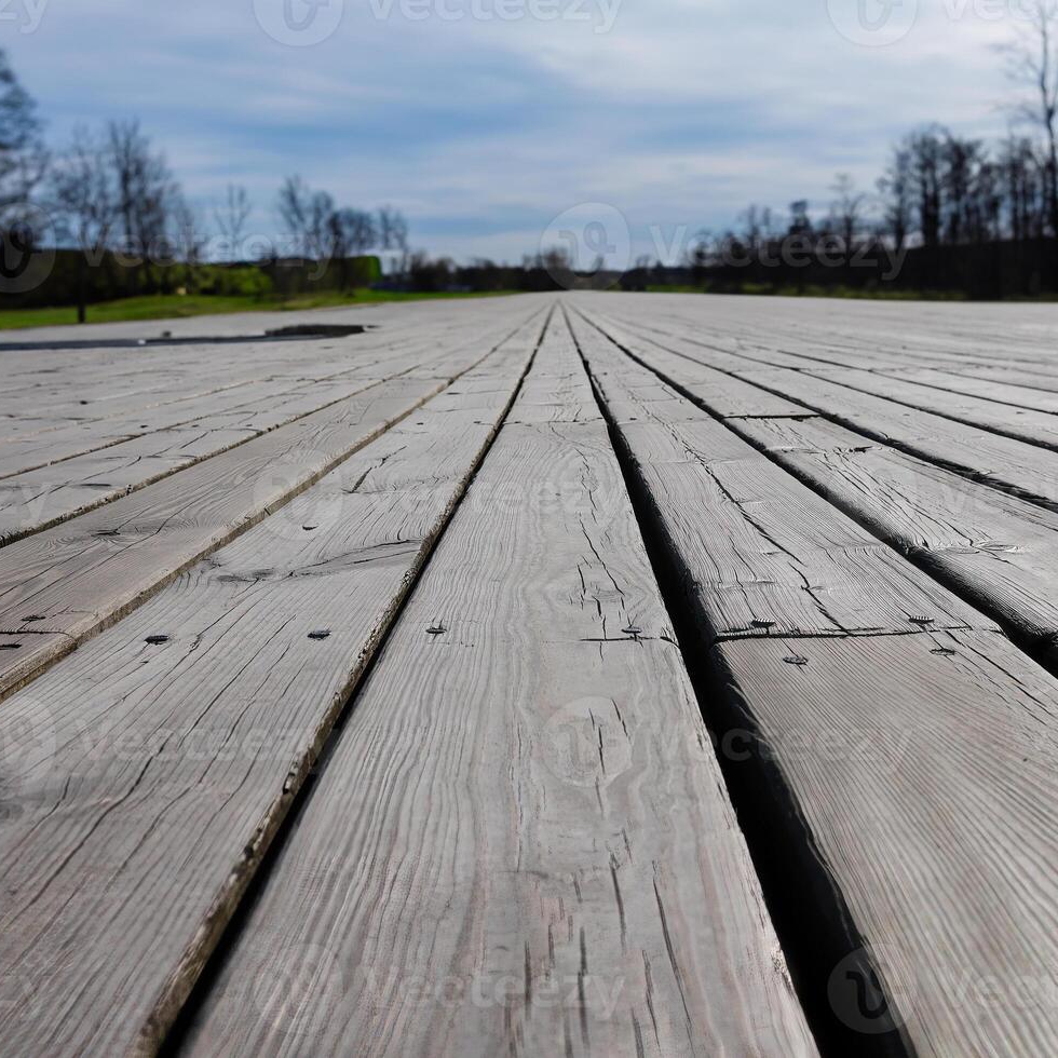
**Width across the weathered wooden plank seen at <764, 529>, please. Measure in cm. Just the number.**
11.4

